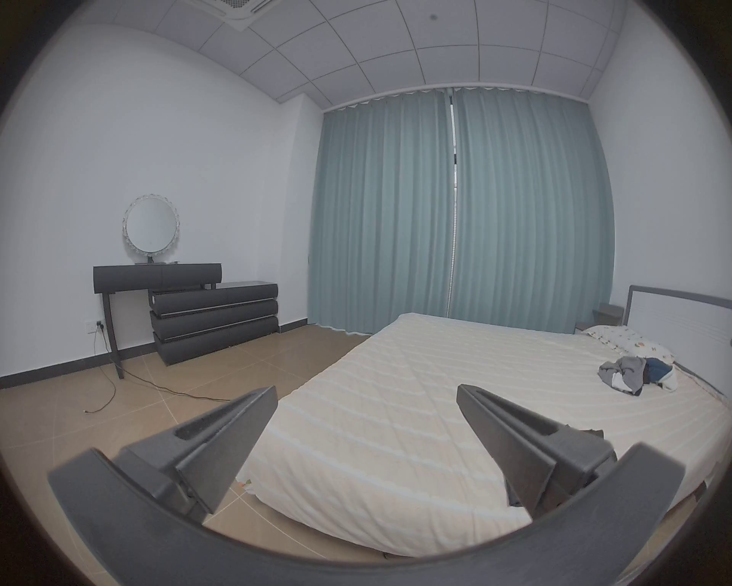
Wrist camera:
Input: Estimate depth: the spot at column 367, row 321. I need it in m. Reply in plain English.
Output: The spot at column 367, row 321 lies at roughly 2.15 m from the camera.
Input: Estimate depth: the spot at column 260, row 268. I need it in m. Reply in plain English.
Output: The spot at column 260, row 268 lies at roughly 2.08 m from the camera.
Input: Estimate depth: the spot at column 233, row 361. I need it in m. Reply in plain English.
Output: The spot at column 233, row 361 lies at roughly 1.34 m from the camera.
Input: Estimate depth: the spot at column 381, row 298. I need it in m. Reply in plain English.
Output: The spot at column 381, row 298 lies at roughly 2.06 m from the camera.
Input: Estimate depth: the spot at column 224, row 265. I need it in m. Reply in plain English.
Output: The spot at column 224, row 265 lies at roughly 1.68 m from the camera.
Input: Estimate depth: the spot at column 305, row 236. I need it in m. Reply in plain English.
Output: The spot at column 305, row 236 lies at roughly 2.28 m from the camera.
